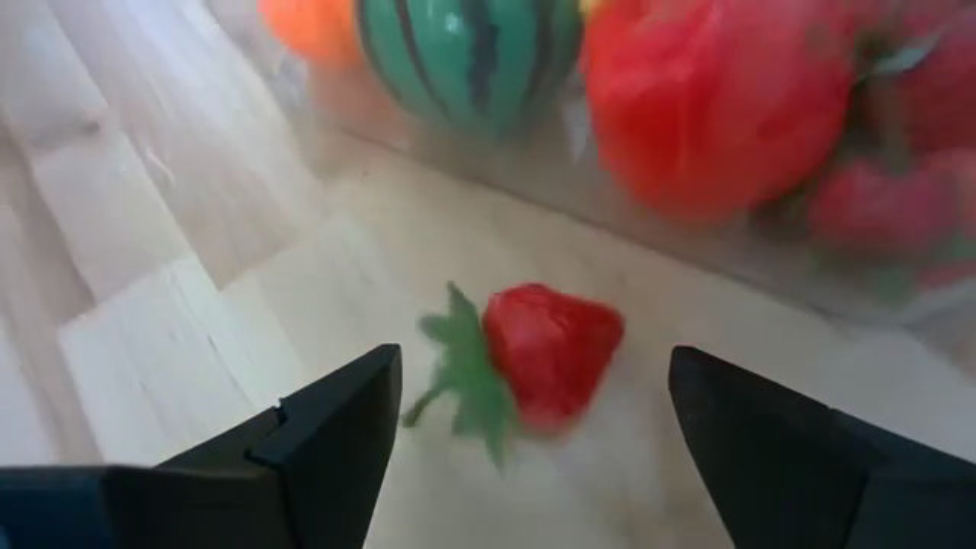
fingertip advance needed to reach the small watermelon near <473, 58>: 3 cm.
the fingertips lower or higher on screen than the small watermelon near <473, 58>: Lower.
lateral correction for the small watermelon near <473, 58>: Left.
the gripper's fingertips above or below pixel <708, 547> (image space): Above.
